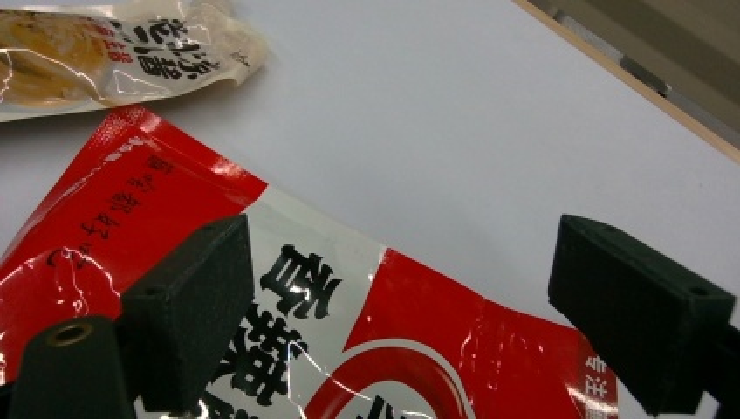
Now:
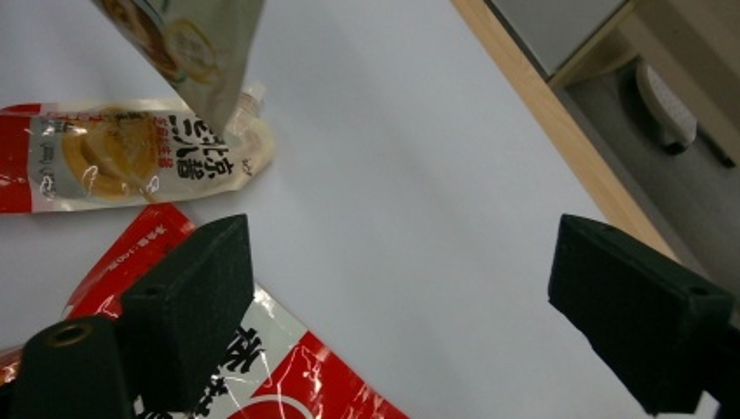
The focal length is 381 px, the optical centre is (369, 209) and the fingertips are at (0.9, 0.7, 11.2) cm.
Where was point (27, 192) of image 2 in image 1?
out of view
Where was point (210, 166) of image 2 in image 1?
[187, 67]
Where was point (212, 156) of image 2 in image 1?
[186, 57]
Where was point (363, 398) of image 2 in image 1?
[482, 314]
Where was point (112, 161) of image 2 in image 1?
[32, 51]
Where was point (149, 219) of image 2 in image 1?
[113, 131]
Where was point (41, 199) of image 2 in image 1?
out of view
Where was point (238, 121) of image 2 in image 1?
[208, 17]
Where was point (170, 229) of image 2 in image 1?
[150, 139]
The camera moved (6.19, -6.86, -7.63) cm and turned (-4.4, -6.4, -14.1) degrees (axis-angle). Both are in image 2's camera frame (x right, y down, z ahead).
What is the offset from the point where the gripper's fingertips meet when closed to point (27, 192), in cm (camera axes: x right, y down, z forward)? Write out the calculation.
In image 1: out of view, so can't triangulate
Depth by eye ≈ 20.4 cm
Right of the camera ≈ -18.5 cm
Down from the camera ≈ -0.9 cm
From the fingertips = (right, down, depth) − fingertips = (-18.5, -0.9, 20.4) − (0.9, 0.7, 11.2) = (-19.4, -1.6, 9.2) cm
Between the fingers? no
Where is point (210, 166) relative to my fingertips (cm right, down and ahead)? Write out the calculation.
In image 1: (187, 67)
Lens distortion: small
With the camera's turn undone = (187, 67) rotated by (4.4, 6.4, 14.1) degrees = (274, 4)
Disparity in y = 4 − 166 = -162 px
Pixels from centre = 4 − 209 = -205 px
Depth = (focal length × move down − pixels from centre × move ahead) ÷ disparity = (381 × (-6.86) − (-205) × (-7.63)) ÷ (-162) = (-2613.66 − 1564.15) ÷ (-162) = -4177.81 ÷ (-162) = 25.8 cm
Right of the camera = (x − centre x) × depth ÷ focal length = (210 − 369) × 25.8 ÷ 381 = -10.8 cm
Down from the camera = (y − centre y) × depth ÷ focal length = (166 − 209) × 25.8 ÷ 381 = -2.9 cm
From the fingertips = (right, down, depth) − fingertips = (-10.8, -2.9, 25.8) − (0.9, 0.7, 11.2) = (-11.7, -3.6, 14.6) cm
Between the fingers? no
